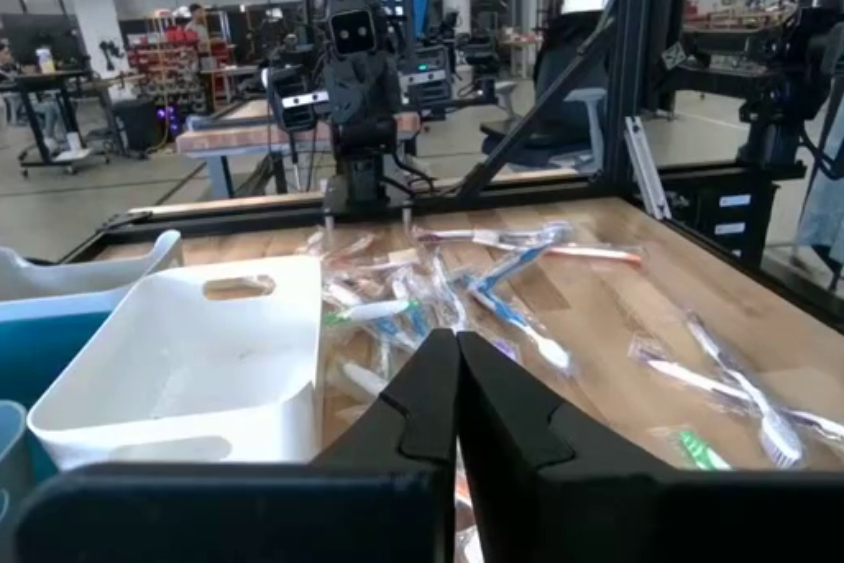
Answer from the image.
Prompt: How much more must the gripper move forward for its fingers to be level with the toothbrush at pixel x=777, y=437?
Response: About 14.8cm along the axis.

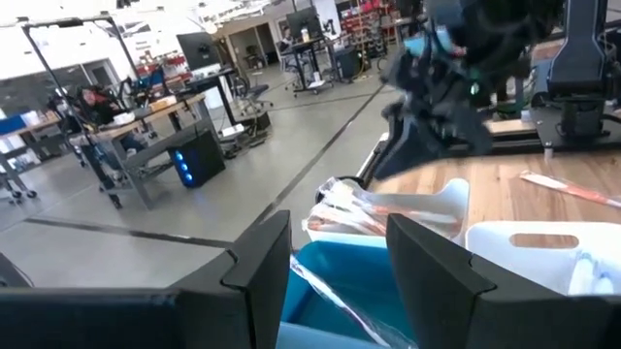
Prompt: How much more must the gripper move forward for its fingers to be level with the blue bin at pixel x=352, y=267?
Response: About 23.5cm along the axis.

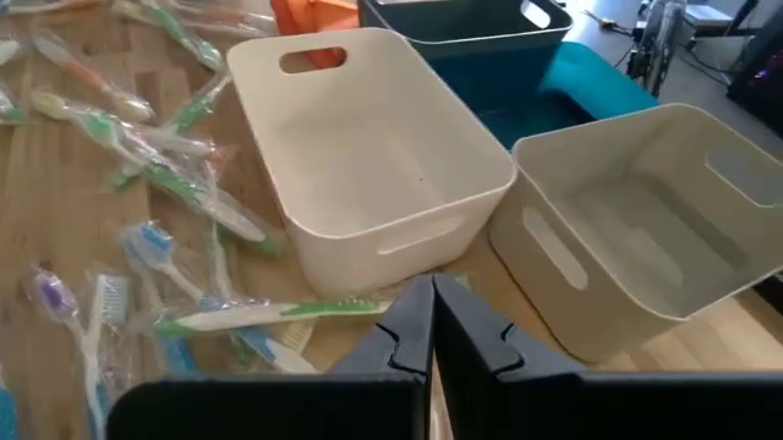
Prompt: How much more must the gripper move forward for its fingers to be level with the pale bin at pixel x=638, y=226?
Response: About 21.2cm along the axis.

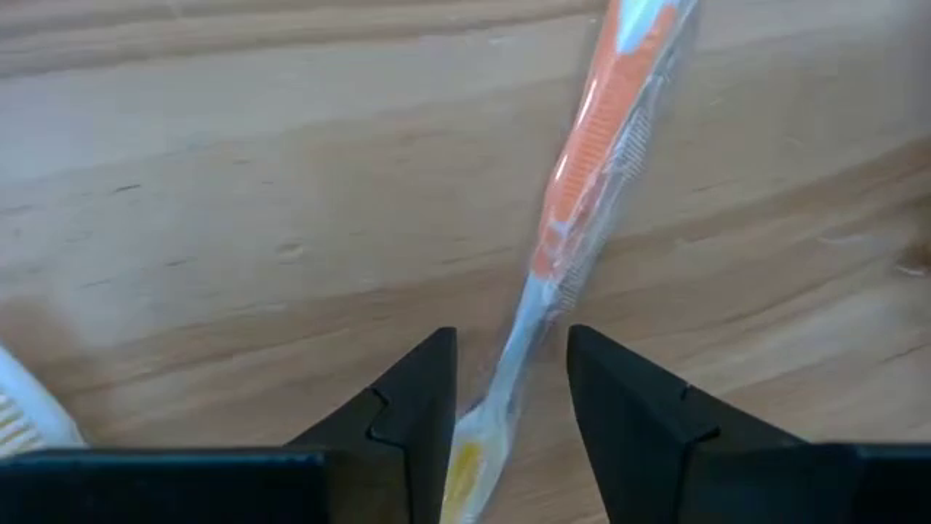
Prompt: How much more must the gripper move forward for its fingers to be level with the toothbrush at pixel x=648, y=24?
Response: About 1.6cm along the axis.

